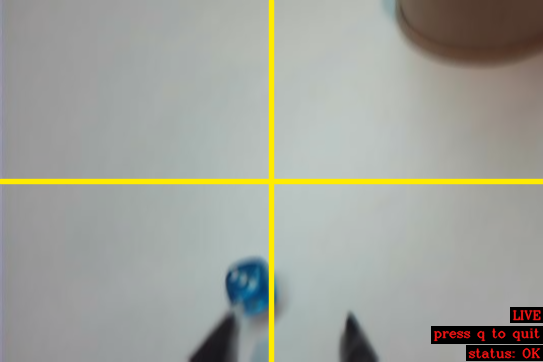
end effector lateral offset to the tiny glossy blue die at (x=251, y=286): 1.4 centimeters left
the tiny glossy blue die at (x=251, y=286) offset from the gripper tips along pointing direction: 3.0 centimeters
